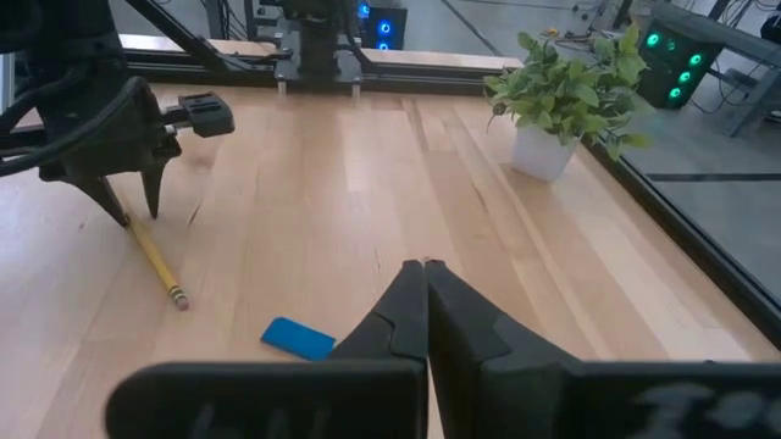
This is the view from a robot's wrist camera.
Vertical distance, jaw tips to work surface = 17.3 cm
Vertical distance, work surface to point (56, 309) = 0.0 cm
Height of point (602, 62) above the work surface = 14.3 cm
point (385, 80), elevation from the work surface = 1.6 cm
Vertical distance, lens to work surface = 25.8 cm
